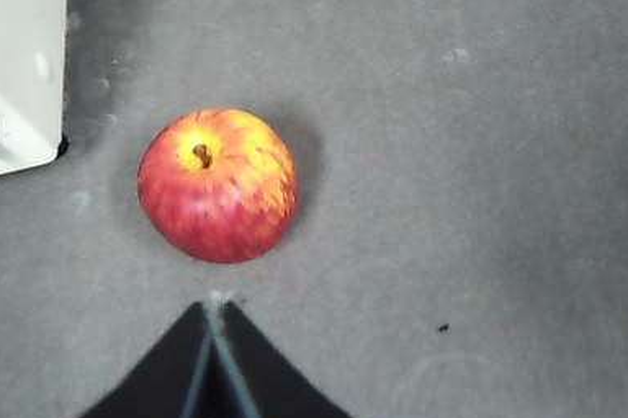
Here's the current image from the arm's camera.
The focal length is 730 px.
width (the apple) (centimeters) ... 7.5
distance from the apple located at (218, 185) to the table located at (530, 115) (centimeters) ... 16.9
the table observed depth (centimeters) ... 37.8
